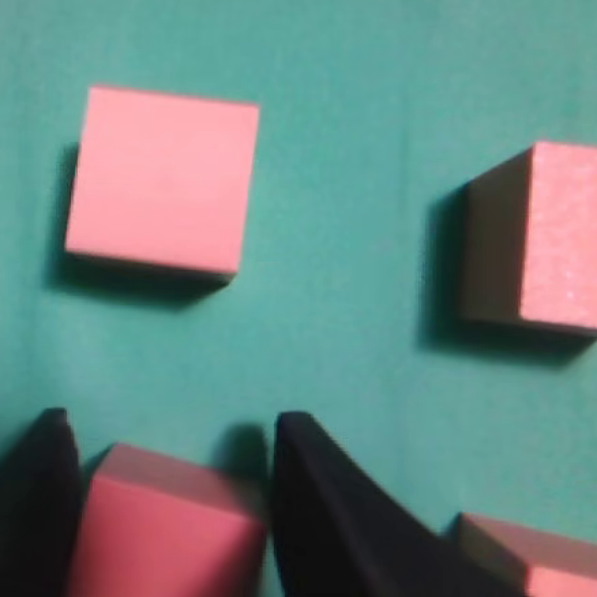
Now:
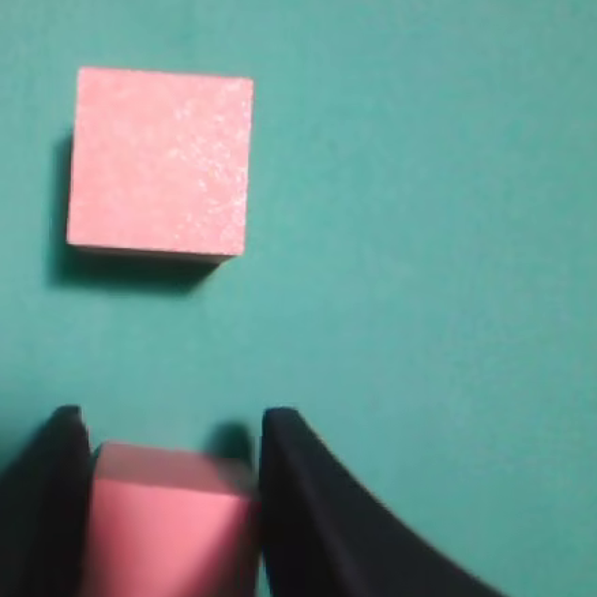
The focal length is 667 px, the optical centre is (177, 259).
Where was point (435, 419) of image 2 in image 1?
out of view
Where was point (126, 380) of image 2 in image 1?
[492, 453]
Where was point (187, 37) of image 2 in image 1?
[563, 104]
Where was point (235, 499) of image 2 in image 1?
moved
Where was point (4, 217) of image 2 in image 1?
[370, 276]
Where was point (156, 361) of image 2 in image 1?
[524, 435]
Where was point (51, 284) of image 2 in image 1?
[416, 347]
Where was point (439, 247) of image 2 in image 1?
out of view
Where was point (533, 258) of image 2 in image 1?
out of view
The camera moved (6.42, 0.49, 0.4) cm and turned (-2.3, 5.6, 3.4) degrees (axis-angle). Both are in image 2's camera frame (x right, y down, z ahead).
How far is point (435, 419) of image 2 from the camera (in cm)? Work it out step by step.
In image 1: out of view, so can't triangulate
Depth ≈ 14.7 cm
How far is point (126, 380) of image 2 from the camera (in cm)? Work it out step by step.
In image 1: (492, 453)
Lens distortion: small
Without the rotation = (492, 453) rotated by (2.3, -5.6, -3.4) degrees = (422, 401)
Disparity in x = 422 - 126 = 296 px
Pixels from centre = 422 - 177 = 245 px
Depth = (focal length × move right - pixels from centre × move ahead) / disparity = (667 × 6.42 - 245 × 0.4) / 296 = (4282.14 - 98) / 296 = 4184.14 / 296 = 14.1 cm
